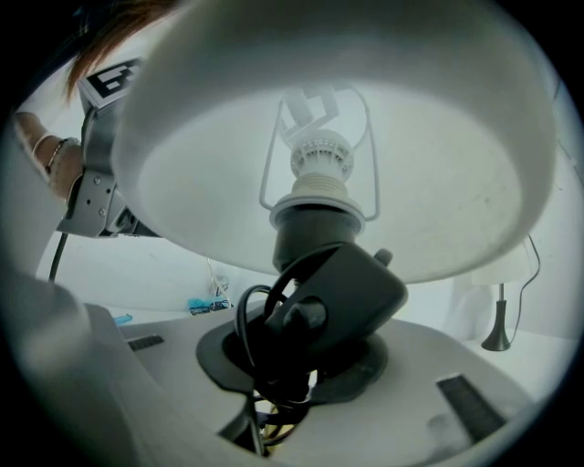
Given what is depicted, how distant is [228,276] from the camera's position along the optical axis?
61.9 cm

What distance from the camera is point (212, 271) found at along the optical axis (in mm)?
547

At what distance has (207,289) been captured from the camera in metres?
0.526

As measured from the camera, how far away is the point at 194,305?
454 mm

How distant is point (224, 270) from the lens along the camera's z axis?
602 millimetres

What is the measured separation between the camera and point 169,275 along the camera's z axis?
0.388 metres

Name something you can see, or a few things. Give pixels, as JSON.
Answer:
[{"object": "shade", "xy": [437, 156]}]

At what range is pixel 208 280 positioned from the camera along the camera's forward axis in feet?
1.752
